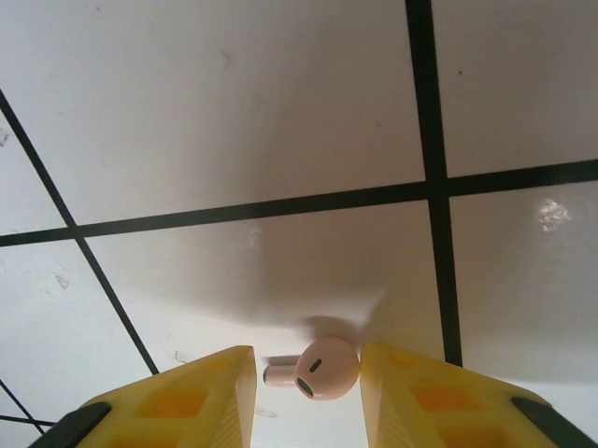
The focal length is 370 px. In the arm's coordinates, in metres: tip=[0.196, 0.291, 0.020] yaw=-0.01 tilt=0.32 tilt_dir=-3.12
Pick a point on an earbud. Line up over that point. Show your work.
Earbud: pixel (324, 373)
Where the gripper would land: (306, 363)
Gap right in the image: about 0.005 m
Gap up in the image: about -0.001 m
Image right, in the arm's axes = (cos(yaw), sin(yaw)) = (cos(-0.01), sin(-0.01)) = (1.000, -0.010)
Image up, in the arm's axes = (-sin(yaw), cos(yaw)) = (0.010, 1.000)
Move = gap right * image right + gap up * image up = 0.005 * (1.000, -0.010) + (-0.001) * (0.010, 1.000) = (0.005, -0.001) m
Goal = tip + move = (0.196, 0.291) + (0.005, -0.001) = (0.201, 0.290) m
Distance to move = sqrt(0.005^2 + (-0.001)^2) = 0.005 m
Lined up before moving (within 0.02 m)? 0.005 < 0.02, so yes
